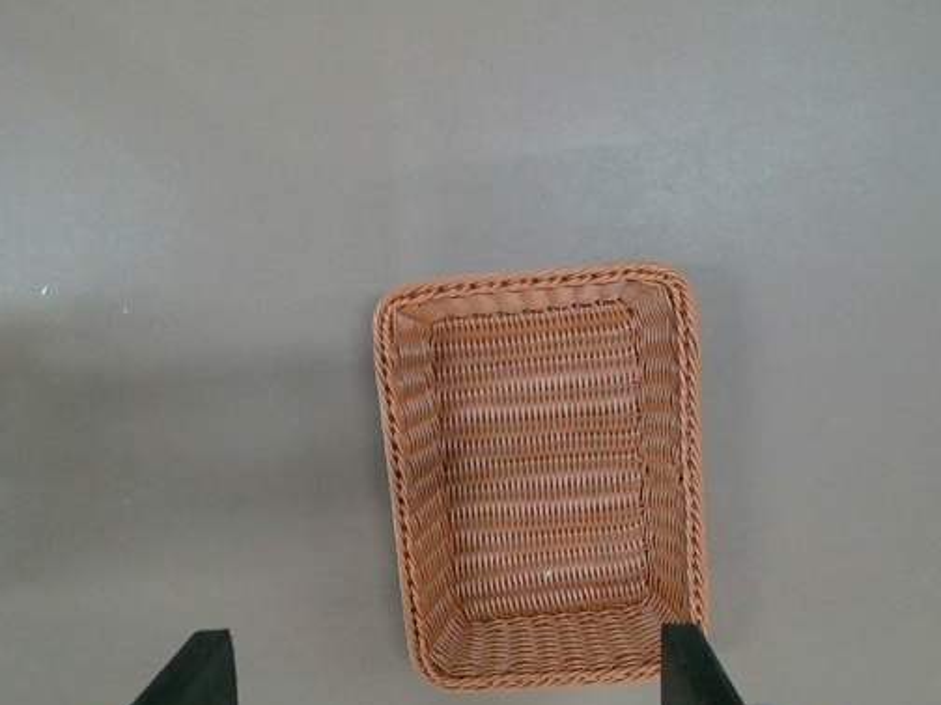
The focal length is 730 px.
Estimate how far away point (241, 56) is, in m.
0.58
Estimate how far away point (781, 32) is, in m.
0.55
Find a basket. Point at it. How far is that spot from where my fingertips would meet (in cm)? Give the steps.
Where the fingertips would meet: pixel (450, 638), depth ≈ 16.4 cm
Basket: pixel (536, 390), depth ≈ 60.8 cm
Ahead = object depth - fingertip depth = 60.8 - 16.4 = 44.4 cm
Right of the fingertips ≈ 4.4 cm
Down from the fingertips ≈ -4.7 cm
Distance = sqrt(ahead^2 + right^2 + down^2) = sqrt(44.4^2 + 4.4^2 + (-4.7)^2) = 44.9 cm
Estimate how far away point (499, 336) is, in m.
0.60
